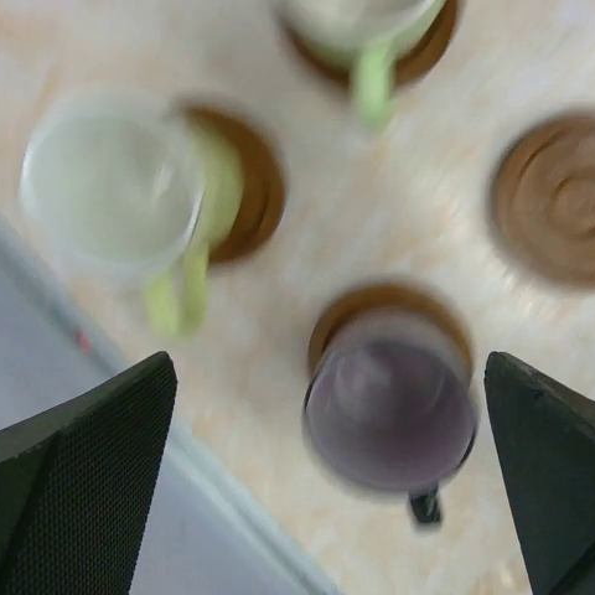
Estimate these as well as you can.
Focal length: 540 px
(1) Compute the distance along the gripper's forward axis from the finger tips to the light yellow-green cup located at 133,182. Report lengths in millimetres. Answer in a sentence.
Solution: To be level with the light yellow-green cup located at 133,182, the gripper must still advance 134 mm.
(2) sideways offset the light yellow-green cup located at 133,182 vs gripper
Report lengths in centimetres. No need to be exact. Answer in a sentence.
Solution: The off-center distance of the light yellow-green cup located at 133,182 from the gripper centerline is 10 cm left.
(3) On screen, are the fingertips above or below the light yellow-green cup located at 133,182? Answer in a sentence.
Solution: In the image, the fingertips are below the light yellow-green cup located at 133,182.
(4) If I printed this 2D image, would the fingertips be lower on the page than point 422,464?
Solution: No.
